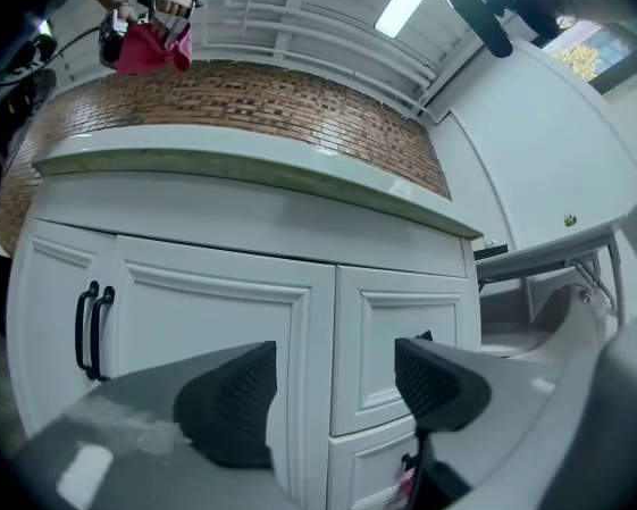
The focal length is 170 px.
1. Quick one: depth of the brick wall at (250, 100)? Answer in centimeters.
85.7
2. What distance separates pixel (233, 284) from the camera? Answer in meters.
0.173
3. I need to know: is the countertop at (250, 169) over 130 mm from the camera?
Yes.
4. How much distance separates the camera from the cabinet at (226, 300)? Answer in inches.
6.8
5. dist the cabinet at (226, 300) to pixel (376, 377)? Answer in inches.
8.2
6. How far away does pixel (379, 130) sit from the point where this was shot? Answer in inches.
44.9
